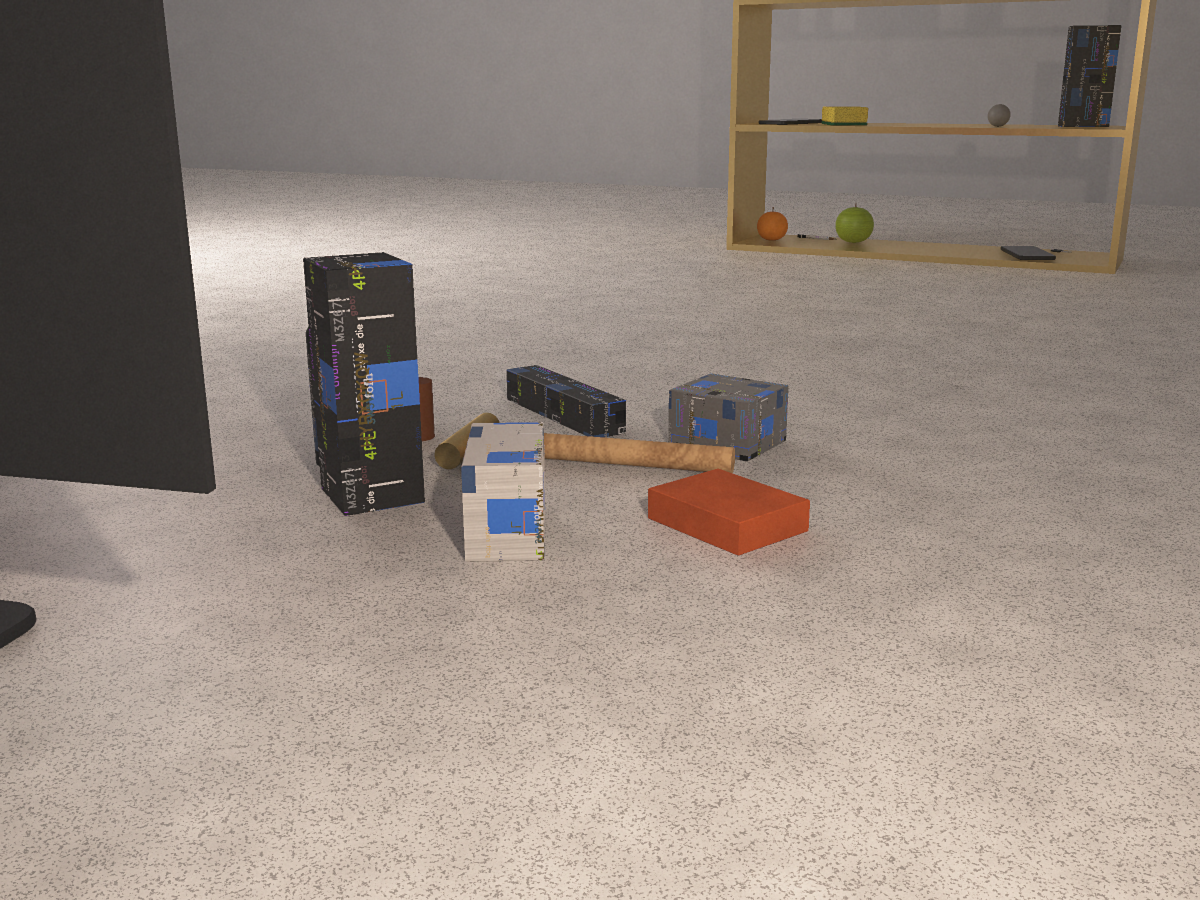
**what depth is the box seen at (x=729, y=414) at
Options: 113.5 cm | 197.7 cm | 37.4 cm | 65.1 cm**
113.5 cm

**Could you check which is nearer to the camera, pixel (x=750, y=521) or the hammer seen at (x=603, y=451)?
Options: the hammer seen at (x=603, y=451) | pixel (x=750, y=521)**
pixel (x=750, y=521)

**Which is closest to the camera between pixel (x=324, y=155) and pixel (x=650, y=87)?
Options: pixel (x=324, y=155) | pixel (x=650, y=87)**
pixel (x=650, y=87)

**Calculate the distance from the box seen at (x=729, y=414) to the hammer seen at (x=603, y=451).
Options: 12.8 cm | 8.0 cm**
12.8 cm

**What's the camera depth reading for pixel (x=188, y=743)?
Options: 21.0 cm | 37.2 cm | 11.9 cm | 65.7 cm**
65.7 cm

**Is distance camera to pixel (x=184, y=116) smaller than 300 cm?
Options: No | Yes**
No

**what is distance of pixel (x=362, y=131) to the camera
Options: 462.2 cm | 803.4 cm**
462.2 cm

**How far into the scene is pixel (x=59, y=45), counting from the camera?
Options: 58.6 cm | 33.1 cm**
58.6 cm

